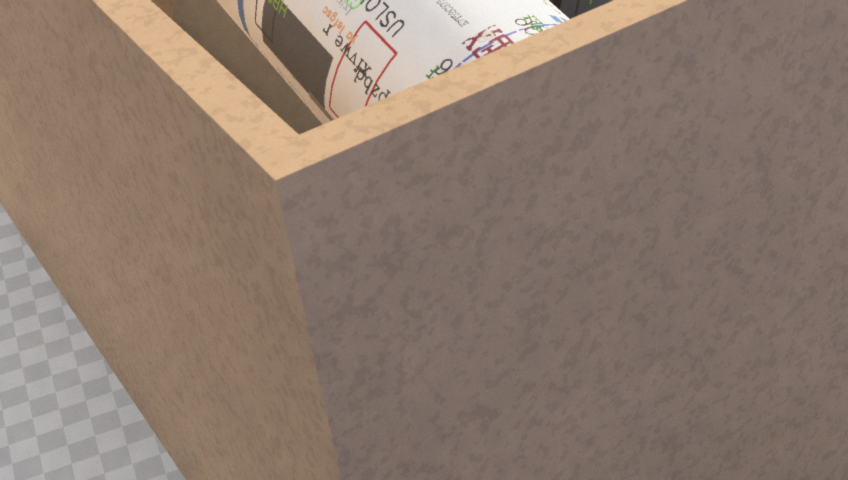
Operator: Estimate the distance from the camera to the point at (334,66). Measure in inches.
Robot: 10.7 in.
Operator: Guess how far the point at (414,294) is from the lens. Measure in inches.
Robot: 8.1 in.
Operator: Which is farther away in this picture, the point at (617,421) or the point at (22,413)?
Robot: The point at (22,413).
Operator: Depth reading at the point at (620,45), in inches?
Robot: 8.0 in.
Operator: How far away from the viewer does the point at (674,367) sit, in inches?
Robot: 9.9 in.
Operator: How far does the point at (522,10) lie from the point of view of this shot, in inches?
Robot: 10.2 in.
